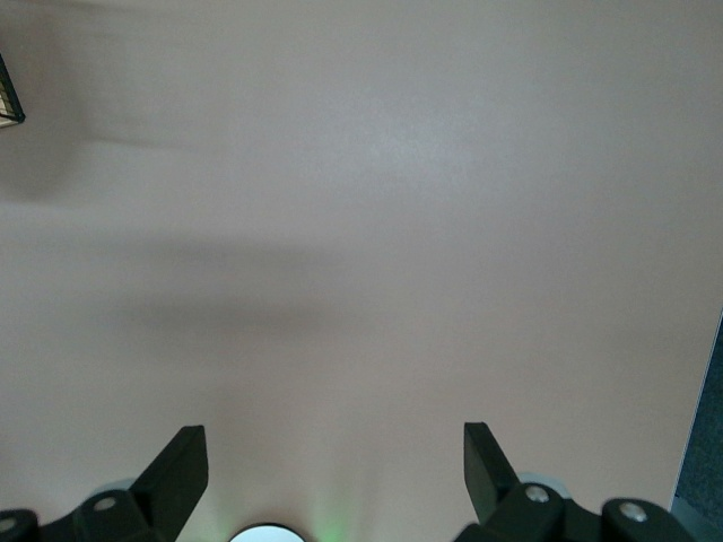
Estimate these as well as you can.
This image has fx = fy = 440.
true distance the surface at <440, 116> to the surface at <266, 212> (millimetres) = 271
true distance the surface at <323, 75> to the surface at <625, 293> (millimetres) = 540
true distance the surface at <107, 213> to the surface at <134, 314> (millimetres) = 144
the surface at <440, 116> observed depth (millimetres) = 591
the surface at <323, 75> distance from viewpoint (millimetres) = 573
